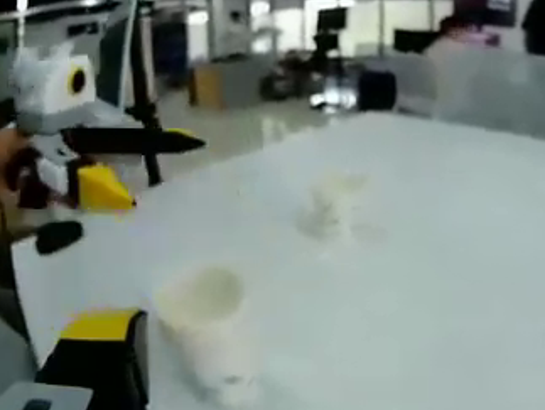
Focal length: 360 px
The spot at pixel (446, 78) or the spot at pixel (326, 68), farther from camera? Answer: the spot at pixel (326, 68)
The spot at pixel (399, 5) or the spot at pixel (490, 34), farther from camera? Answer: the spot at pixel (399, 5)
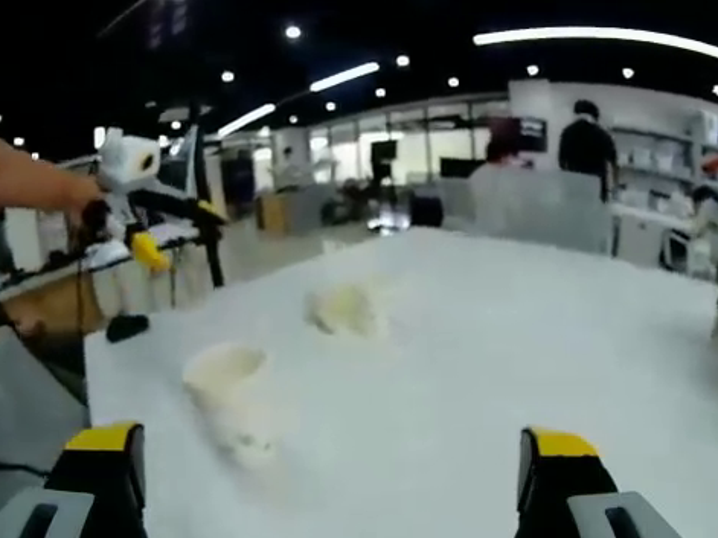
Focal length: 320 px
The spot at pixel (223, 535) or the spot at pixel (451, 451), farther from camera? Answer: the spot at pixel (451, 451)
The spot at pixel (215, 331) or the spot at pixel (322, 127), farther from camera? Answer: the spot at pixel (322, 127)
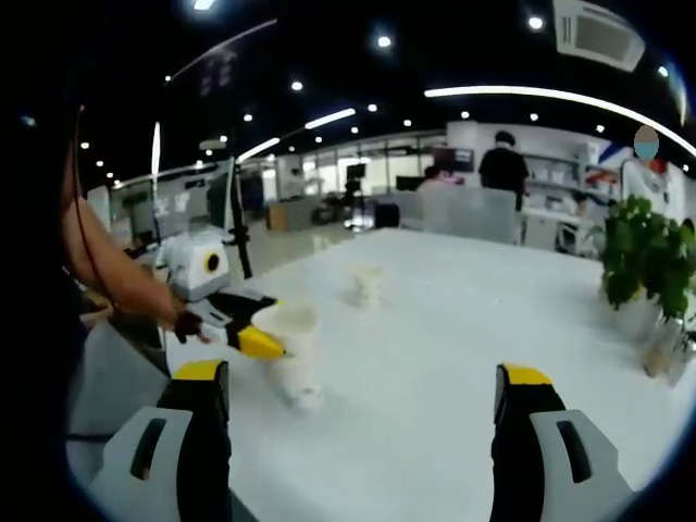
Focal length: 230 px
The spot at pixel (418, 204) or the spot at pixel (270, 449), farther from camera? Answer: the spot at pixel (418, 204)
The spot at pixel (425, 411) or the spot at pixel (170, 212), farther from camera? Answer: the spot at pixel (170, 212)
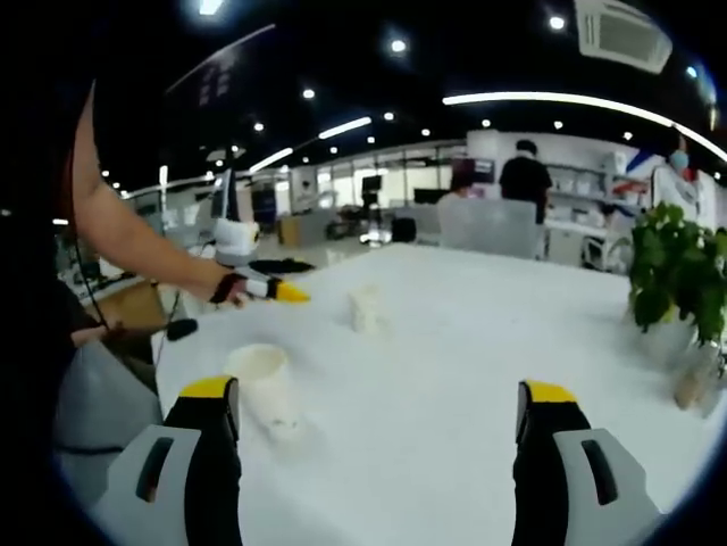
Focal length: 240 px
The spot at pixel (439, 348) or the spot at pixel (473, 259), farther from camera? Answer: the spot at pixel (473, 259)
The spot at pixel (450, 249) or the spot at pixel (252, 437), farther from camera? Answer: the spot at pixel (450, 249)
